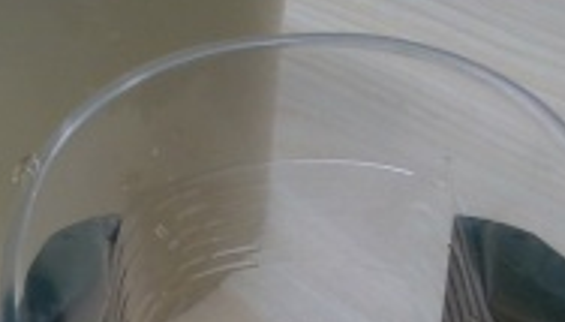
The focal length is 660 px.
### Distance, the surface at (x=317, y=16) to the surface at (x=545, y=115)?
Approximately 109 millimetres.

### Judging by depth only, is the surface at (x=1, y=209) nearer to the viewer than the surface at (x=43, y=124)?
No.

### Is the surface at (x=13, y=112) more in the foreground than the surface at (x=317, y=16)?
Yes.

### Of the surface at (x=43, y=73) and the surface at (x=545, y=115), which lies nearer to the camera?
The surface at (x=43, y=73).

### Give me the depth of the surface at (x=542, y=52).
Approximately 288 millimetres.

